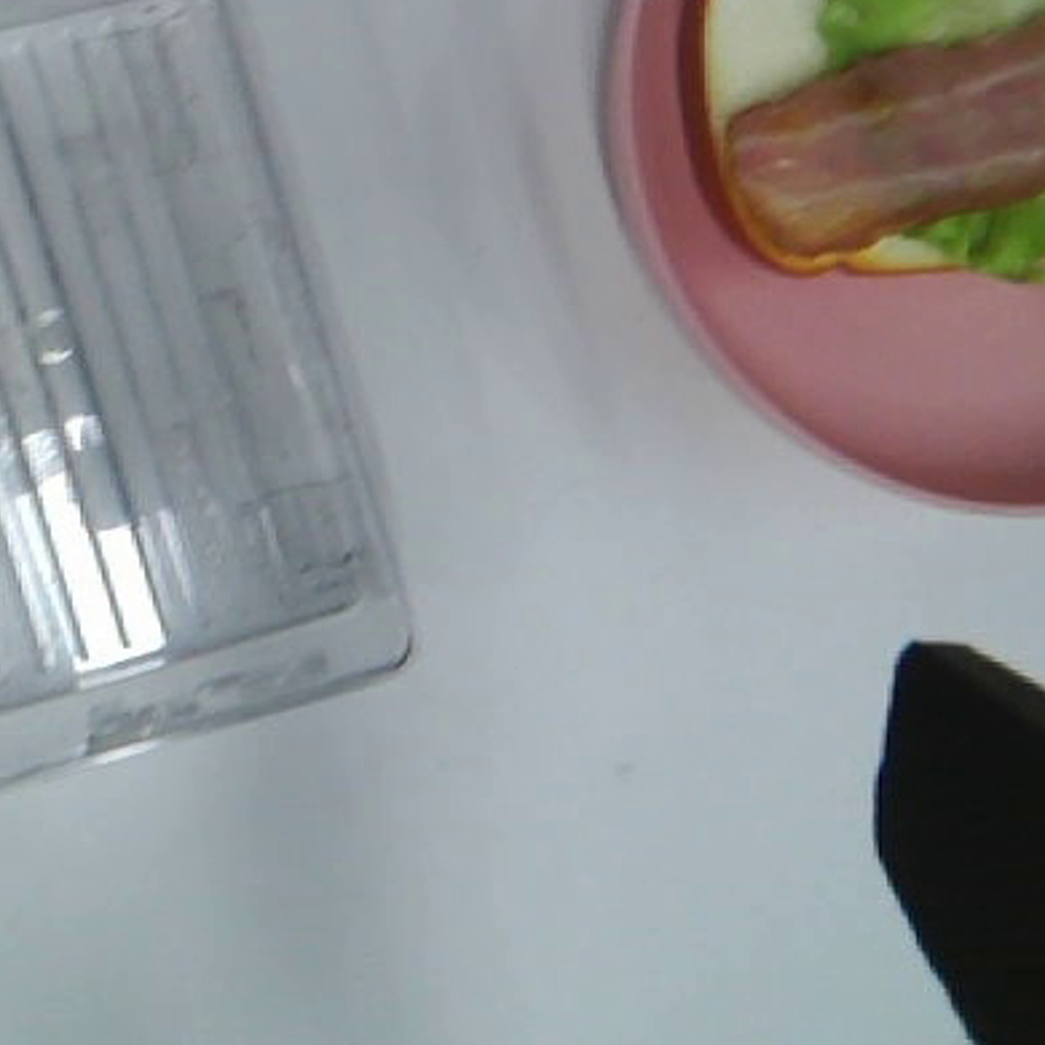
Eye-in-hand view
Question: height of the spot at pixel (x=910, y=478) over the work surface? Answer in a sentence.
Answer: It's 2.0 centimeters up.

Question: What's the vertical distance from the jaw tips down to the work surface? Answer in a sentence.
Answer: The tips are 23.4 centimeters up.

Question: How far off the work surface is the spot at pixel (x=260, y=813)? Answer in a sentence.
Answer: Its height is 0.0 centimeters.

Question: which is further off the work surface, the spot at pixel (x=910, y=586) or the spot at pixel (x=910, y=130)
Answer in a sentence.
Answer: It's the spot at pixel (x=910, y=130).

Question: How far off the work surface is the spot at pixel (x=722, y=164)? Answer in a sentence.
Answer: Its height is 2.6 centimeters.

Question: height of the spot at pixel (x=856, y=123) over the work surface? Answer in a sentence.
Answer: It's 3.6 centimeters up.

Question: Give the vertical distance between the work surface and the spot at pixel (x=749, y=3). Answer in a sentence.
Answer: It's 2.7 centimeters up.

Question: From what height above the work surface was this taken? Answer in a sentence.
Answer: The camera is at 35.2 centimeters.

